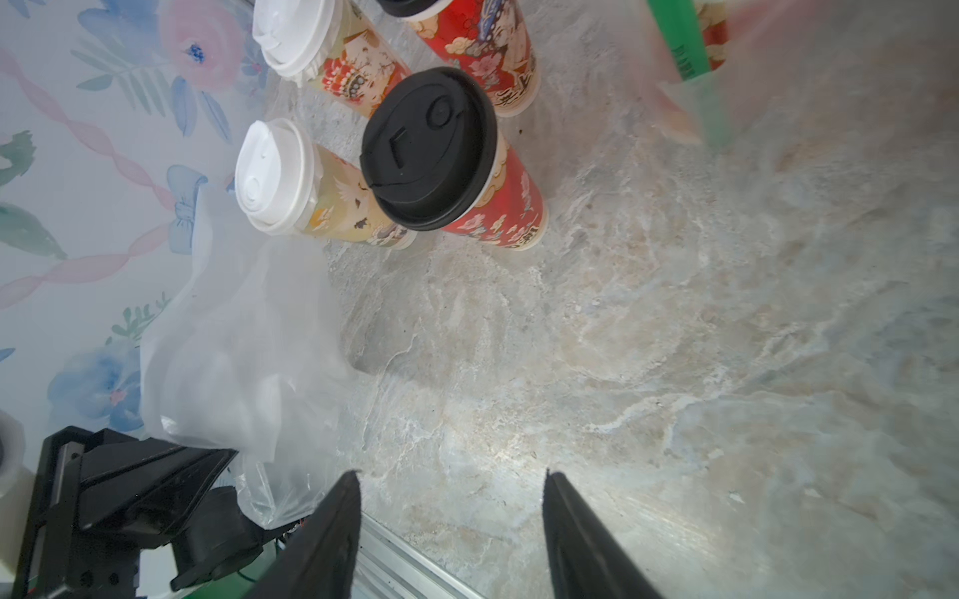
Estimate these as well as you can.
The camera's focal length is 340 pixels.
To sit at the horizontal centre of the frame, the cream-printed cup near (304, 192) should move right.
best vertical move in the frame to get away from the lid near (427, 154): down
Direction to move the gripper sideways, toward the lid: left.
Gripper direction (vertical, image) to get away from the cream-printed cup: down.
